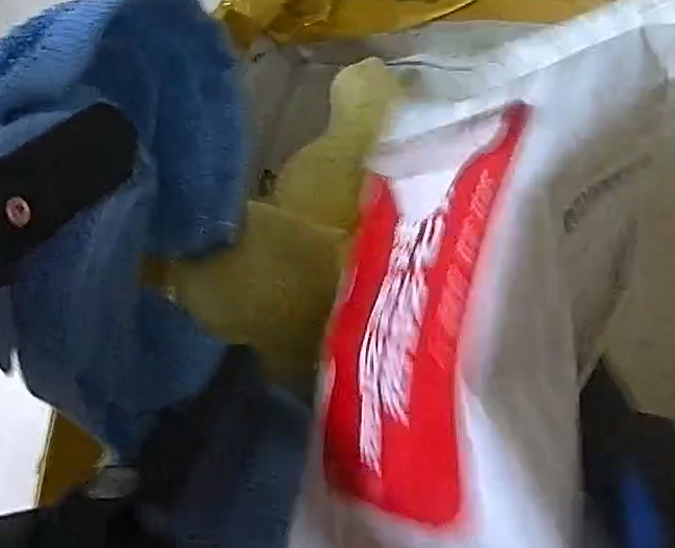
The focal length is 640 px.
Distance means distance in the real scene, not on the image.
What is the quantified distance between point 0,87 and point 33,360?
6.4 centimetres

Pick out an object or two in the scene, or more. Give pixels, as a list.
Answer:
- wet-wipe pack [474, 320]

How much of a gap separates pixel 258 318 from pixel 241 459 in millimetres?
71

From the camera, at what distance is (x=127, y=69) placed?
15.1 cm

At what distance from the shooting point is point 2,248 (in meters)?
0.108

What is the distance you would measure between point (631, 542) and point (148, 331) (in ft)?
0.370

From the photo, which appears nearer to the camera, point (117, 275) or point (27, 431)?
point (117, 275)

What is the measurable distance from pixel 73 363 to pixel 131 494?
5.9cm

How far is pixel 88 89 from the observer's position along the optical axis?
14.1cm

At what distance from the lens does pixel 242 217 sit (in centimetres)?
16.4

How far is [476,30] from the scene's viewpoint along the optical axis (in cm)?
16.7

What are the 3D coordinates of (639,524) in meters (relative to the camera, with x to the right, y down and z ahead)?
(0.039, 0.035, 0.075)

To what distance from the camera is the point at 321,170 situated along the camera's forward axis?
17.1 cm

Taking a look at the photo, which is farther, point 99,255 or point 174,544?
point 99,255

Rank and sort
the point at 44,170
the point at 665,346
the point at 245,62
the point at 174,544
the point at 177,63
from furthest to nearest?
1. the point at 245,62
2. the point at 177,63
3. the point at 665,346
4. the point at 44,170
5. the point at 174,544

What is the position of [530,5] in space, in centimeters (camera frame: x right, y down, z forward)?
(4.9, -6.9, 15.0)

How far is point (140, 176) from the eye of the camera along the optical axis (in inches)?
5.65

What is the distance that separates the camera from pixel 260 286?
6.41 inches
